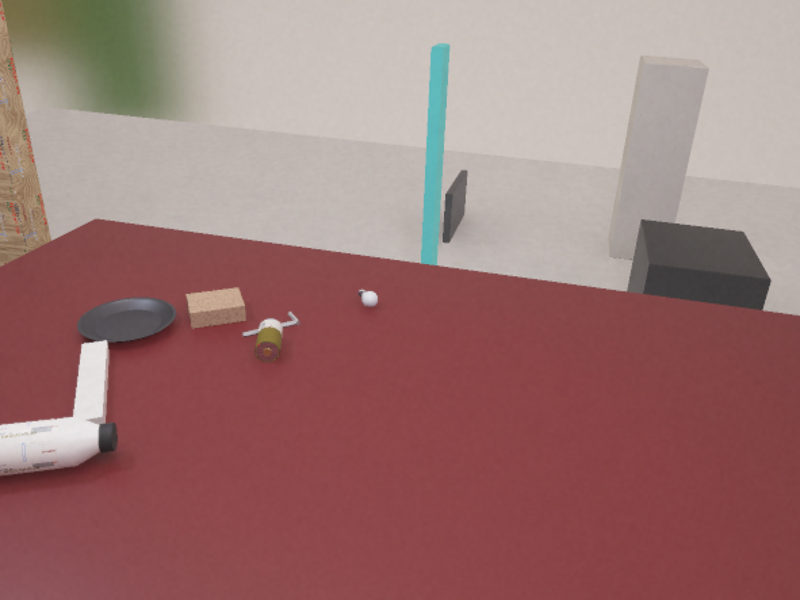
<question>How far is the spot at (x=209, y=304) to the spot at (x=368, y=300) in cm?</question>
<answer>roughly 23.6 centimetres</answer>
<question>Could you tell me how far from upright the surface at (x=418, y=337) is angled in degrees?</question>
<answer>roughly 90 deg</answer>
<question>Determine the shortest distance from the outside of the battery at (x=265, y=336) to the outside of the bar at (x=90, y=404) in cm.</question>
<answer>roughly 18.0 centimetres</answer>
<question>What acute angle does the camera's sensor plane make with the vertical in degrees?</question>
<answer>roughly 28 deg</answer>
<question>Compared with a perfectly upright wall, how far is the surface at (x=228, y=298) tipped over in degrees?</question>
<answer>roughly 90 deg</answer>
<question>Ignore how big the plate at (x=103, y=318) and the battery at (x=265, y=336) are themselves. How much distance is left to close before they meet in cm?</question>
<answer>roughly 12.8 centimetres</answer>
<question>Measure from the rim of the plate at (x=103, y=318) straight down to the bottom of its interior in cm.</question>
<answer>roughly 1.0 centimetres</answer>
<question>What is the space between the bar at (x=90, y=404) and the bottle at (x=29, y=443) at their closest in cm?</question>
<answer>roughly 1.9 centimetres</answer>
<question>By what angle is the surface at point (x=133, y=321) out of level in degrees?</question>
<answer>roughly 0 deg</answer>
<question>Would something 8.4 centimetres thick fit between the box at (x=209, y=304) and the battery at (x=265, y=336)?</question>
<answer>no</answer>
